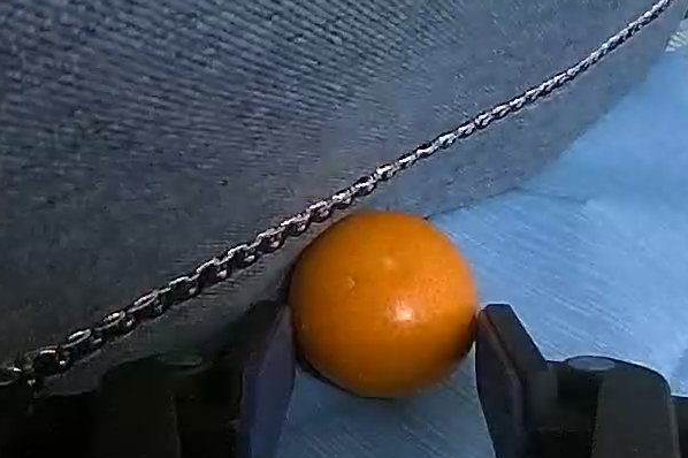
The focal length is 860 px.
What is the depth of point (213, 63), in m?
0.093
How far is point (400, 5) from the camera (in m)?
0.122
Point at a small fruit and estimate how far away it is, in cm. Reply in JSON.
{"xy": [384, 295], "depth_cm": 15.1}
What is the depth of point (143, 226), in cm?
10.3
